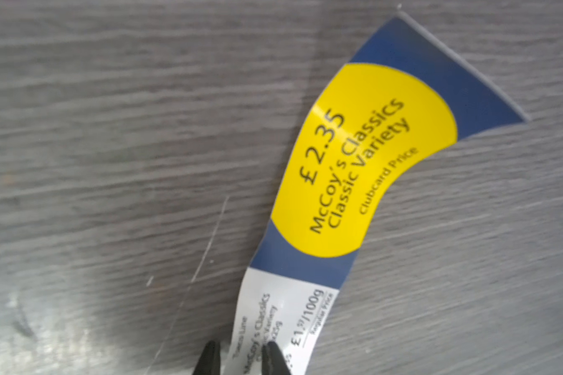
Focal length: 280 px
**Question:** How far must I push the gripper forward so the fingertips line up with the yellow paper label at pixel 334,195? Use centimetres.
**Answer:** 1.6

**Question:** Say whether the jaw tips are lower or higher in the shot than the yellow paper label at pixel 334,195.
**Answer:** lower

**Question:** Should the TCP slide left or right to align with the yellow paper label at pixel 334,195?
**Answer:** right

